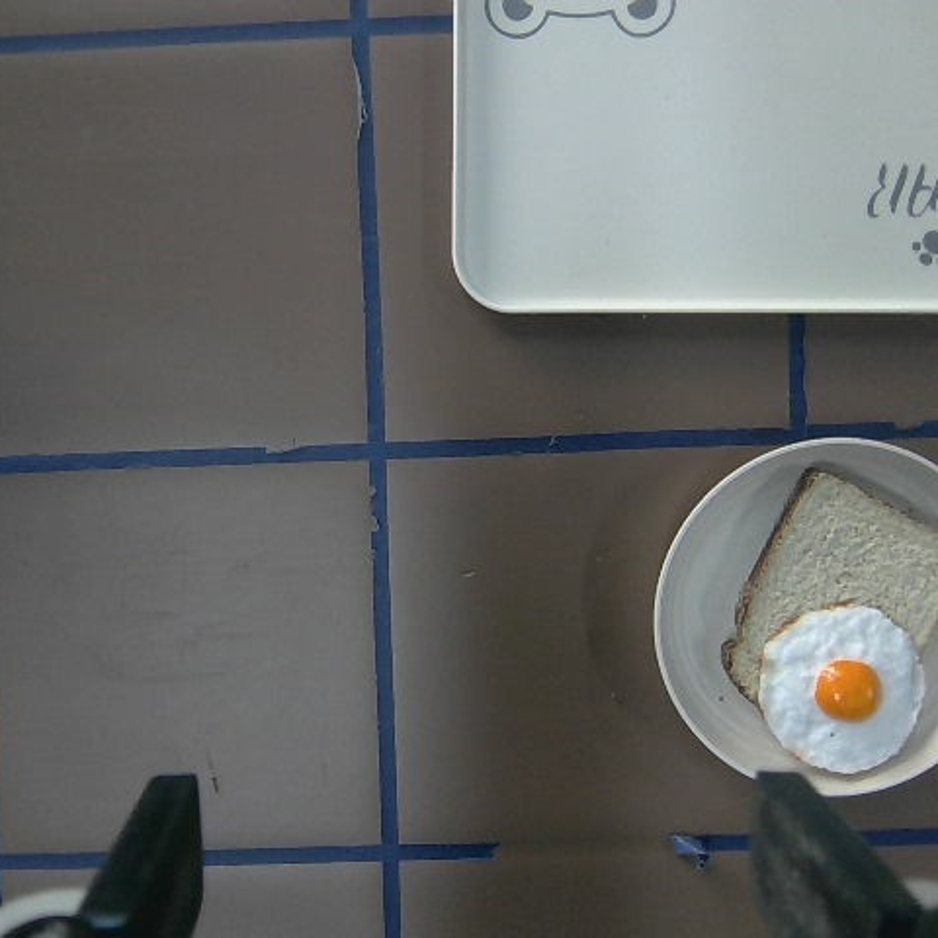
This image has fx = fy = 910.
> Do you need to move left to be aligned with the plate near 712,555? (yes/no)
No.
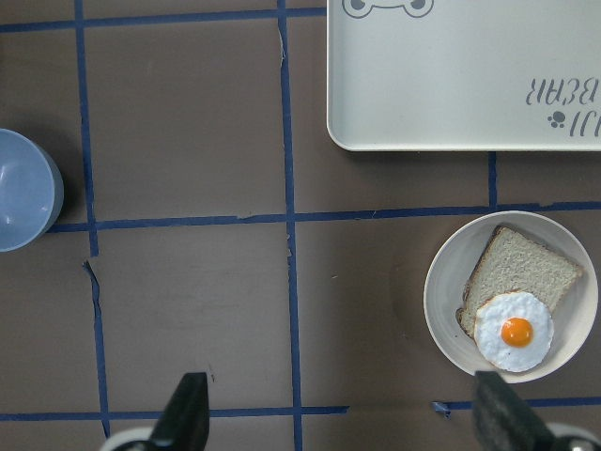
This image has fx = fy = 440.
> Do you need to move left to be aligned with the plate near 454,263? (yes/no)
No.
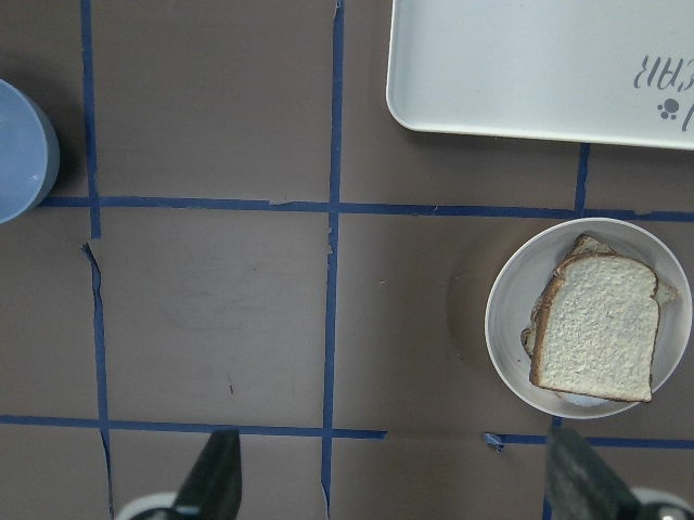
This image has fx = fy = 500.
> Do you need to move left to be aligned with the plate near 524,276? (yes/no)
No.
